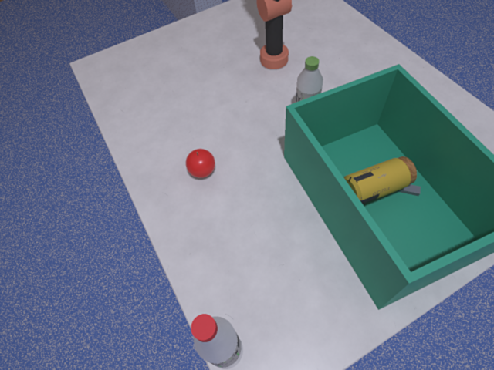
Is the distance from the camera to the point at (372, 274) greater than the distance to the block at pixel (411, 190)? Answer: no
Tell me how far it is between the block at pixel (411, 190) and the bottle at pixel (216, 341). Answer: approx. 524mm
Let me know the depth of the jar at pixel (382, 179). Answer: approx. 684mm
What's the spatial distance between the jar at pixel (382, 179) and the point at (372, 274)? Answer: approx. 193mm
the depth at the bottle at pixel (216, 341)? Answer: approx. 445mm
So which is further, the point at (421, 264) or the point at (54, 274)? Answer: the point at (54, 274)
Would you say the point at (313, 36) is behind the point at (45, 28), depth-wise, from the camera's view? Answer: no
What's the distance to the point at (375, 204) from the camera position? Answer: approx. 739mm
